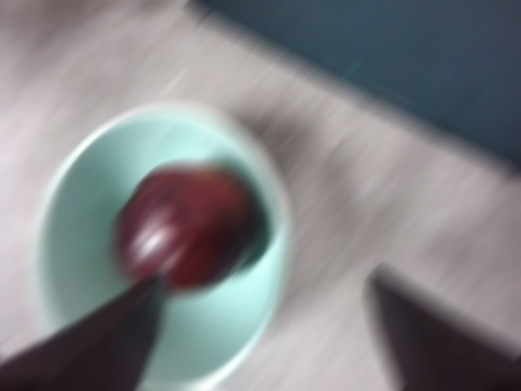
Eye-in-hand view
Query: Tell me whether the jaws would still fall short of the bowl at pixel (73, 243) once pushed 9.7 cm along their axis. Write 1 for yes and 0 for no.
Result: 0
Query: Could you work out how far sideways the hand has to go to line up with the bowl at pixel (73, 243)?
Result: left by 10.0 cm
